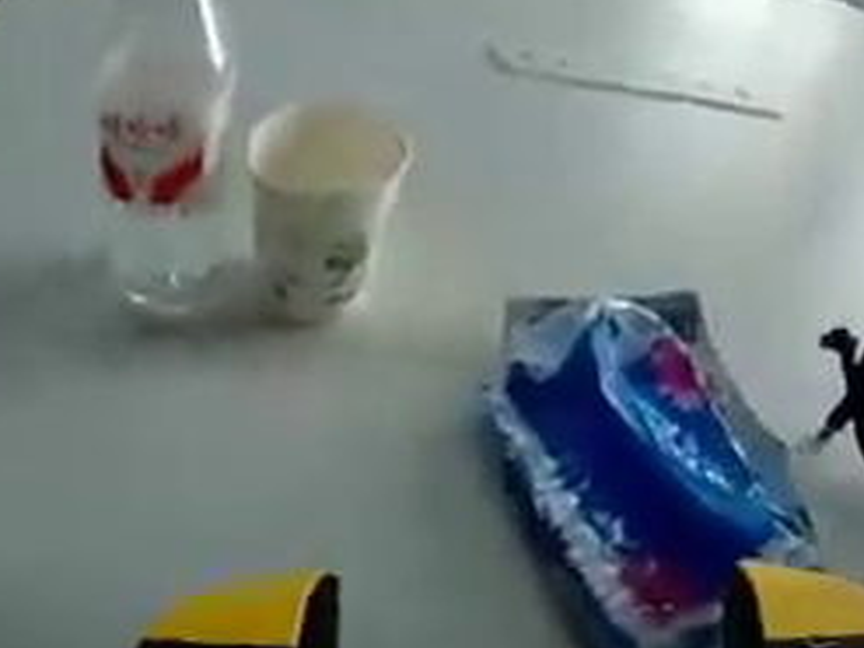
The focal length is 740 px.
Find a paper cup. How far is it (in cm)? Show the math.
Position in the image: (327, 162)
Edges: (330, 106), (330, 316)
Span in pixels = 316 − 106 = 210 px
Actual span ≈ 9.3 cm
Distance = focal length × actual span / span in pixels = 740 × 9.3 / 210 = 32.8 cm
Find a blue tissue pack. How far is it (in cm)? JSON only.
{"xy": [645, 478], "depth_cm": 26.6}
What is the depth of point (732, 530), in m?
0.24
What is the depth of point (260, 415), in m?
0.28
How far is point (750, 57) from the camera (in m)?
0.82
